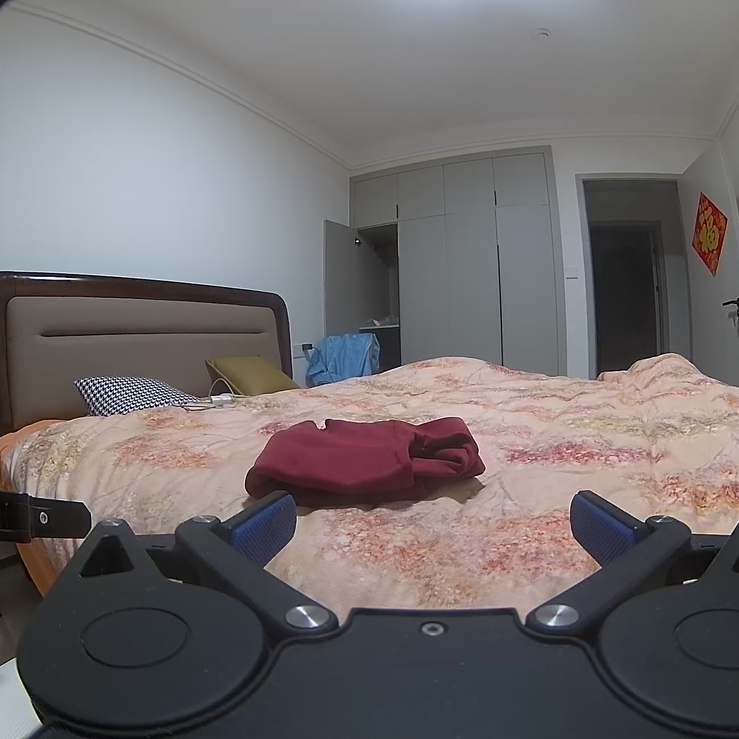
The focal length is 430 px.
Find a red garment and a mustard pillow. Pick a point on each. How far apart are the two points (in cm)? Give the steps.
Red garment: pixel (366, 461), depth ≈ 45.5 cm
Mustard pillow: pixel (249, 373), depth ≈ 187.9 cm
Offset in the image plane ≈ 80.9 cm
Depth offset = 187.9 - 45.5 = 142.4 cm
Straight-line distance = √(offset in the image plane² + depth offset²) = √(80.9² + 142.4²) = 163.8 cm
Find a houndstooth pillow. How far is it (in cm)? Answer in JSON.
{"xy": [127, 394], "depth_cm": 113.8}
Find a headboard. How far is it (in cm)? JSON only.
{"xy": [138, 319], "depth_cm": 146.6}
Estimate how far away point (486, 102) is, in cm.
262.3
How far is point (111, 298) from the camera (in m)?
1.33
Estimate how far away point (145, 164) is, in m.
1.57
